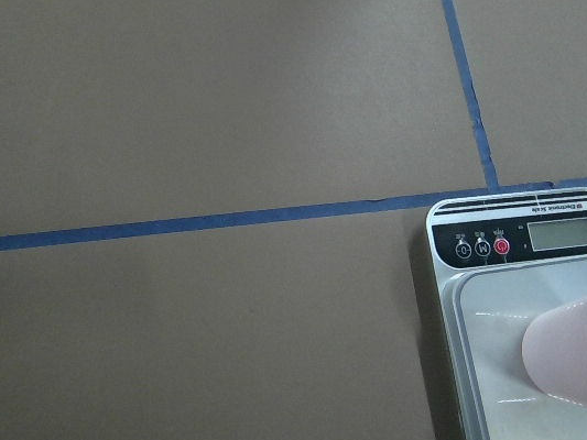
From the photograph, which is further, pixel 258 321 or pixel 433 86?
pixel 433 86

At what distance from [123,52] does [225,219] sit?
0.499 feet

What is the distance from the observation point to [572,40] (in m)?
0.448

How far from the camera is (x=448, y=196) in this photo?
397 mm

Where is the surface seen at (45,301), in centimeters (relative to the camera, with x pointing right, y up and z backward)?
(-16.7, -5.5, -34.2)

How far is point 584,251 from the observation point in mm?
378

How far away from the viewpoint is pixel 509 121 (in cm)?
42.0

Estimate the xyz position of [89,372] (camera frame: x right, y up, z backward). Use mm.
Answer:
(-134, -101, -334)

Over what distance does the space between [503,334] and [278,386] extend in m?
0.155

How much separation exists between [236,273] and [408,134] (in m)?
0.173

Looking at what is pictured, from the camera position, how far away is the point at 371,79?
0.415 m

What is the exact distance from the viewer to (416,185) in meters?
0.396

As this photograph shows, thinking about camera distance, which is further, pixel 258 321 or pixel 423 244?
pixel 423 244

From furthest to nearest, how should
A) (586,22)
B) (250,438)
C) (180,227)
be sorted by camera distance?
(586,22) > (180,227) > (250,438)

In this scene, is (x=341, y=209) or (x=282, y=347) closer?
(x=282, y=347)

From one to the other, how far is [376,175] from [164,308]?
0.605ft

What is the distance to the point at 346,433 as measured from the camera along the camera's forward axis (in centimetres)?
34.3

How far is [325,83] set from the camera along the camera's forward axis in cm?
40.9

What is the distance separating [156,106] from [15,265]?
15.1cm

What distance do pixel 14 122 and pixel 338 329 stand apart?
27.6 centimetres

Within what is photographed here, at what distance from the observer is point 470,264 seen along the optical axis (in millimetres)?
364

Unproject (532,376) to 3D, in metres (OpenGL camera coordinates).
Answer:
(0.152, -0.100, -0.322)

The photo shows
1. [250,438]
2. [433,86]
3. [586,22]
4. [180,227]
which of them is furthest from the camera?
[586,22]
